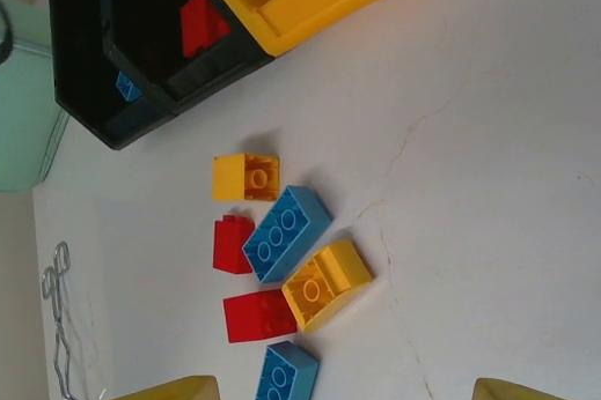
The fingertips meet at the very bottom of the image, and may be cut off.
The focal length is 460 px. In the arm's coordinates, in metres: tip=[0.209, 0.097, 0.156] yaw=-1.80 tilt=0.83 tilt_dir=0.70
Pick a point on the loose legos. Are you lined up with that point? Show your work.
Loose legos: at (284, 230)
Where the gripper would land if it went straight down: (557, 311)
Error right in the image: about -0.160 m
Error up in the image: about 0.036 m
Image right, in the arm's axes = (cos(yaw), sin(yaw)) = (cos(-1.80), sin(-1.80)) = (-0.227, -0.974)
Image up, in the arm's axes = (-sin(yaw), cos(yaw)) = (0.974, -0.227)
Move = error right * image right + error up * image up = -0.160 * (-0.227, -0.974) + 0.036 * (0.974, -0.227) = (0.071, 0.148) m
Goal = tip + move = (0.209, 0.097) + (0.071, 0.148) = (0.280, 0.245) m
Length of the move = sqrt(0.071^2 + 0.148^2) = 0.164 m
Lined up (within 0.02 m)? 0.164 >= 0.02, so no
